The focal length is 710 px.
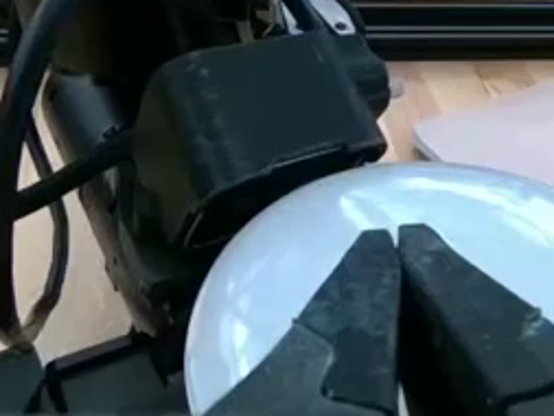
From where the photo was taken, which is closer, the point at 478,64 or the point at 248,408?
the point at 248,408

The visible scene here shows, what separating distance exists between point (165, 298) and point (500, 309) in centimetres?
12.9

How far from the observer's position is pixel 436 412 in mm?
80

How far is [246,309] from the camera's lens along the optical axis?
0.120 meters

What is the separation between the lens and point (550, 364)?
65 mm

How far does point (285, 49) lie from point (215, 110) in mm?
25

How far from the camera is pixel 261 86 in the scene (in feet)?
0.538

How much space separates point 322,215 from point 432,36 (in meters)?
0.367

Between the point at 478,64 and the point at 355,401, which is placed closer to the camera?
the point at 355,401

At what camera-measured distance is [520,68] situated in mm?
468

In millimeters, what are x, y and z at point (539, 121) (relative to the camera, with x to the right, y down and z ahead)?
(149, -49, 392)

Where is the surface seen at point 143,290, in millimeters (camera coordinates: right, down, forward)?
(-35, 22, 195)

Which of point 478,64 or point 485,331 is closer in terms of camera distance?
point 485,331

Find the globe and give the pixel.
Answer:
[522,250]

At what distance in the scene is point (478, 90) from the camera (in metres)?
0.445

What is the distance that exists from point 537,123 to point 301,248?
1.003 feet

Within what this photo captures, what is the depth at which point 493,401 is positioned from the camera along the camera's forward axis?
0.061 meters

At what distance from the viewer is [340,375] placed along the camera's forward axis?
0.212 feet
